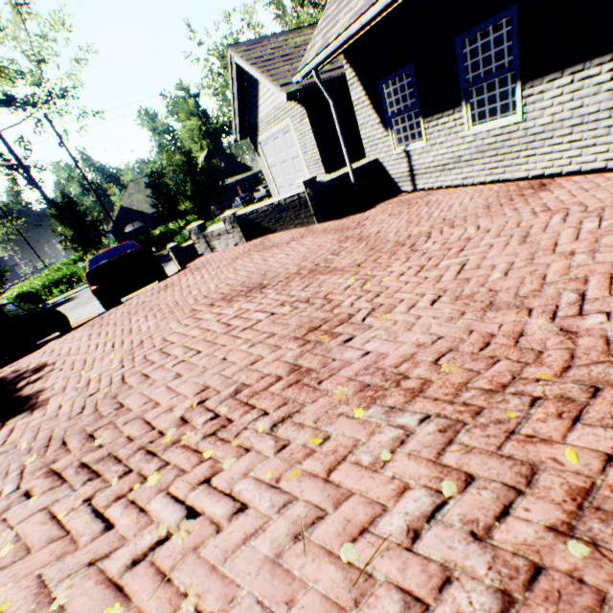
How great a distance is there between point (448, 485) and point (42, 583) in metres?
2.45

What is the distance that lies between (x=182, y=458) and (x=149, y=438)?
0.52 metres

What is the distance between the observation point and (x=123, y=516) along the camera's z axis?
2066 millimetres

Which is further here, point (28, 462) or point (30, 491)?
point (28, 462)

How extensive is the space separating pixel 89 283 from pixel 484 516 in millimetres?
9352

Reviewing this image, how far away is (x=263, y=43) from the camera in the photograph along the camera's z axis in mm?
10898

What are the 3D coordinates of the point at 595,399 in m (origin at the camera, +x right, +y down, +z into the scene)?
(1.69, 0.55, 1.79)

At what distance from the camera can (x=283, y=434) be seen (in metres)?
2.27

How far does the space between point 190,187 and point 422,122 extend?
49.4 feet

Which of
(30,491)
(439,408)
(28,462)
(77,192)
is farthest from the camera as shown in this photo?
(77,192)

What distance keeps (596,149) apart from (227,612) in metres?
6.93

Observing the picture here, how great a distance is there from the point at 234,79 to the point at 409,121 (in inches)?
309

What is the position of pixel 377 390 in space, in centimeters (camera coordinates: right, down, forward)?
(55, 65, 237)

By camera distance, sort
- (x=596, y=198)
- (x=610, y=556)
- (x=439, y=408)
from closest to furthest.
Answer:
(x=610, y=556) < (x=439, y=408) < (x=596, y=198)

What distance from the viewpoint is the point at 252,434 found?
93.0 inches

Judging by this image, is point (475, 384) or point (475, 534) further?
point (475, 384)

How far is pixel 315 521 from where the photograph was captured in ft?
5.49

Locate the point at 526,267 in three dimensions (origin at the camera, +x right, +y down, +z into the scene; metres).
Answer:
(2.30, -0.41, 3.21)

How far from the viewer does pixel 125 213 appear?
118 ft

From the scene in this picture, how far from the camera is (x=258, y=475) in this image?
203 cm

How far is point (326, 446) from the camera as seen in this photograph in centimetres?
206

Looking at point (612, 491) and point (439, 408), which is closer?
point (612, 491)

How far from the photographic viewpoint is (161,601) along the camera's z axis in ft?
5.13
